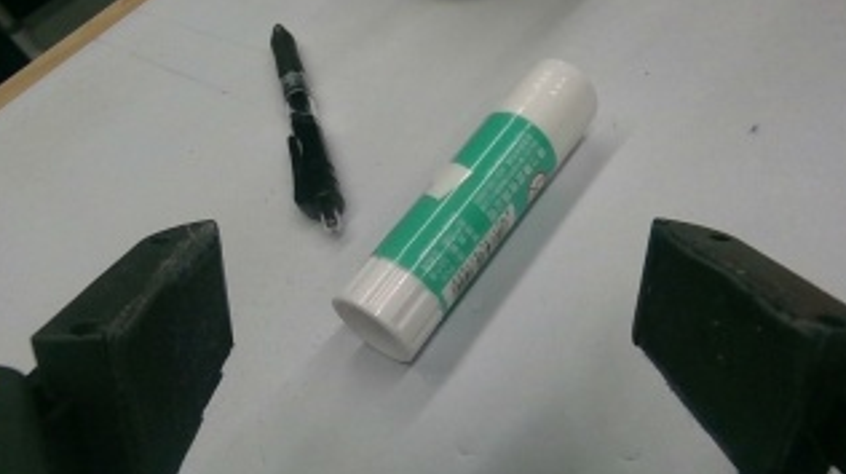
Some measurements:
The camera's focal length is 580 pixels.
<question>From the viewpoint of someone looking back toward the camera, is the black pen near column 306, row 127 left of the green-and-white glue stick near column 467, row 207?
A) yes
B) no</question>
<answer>B</answer>
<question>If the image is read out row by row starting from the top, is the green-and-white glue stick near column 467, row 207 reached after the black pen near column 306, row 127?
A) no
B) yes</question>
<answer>B</answer>
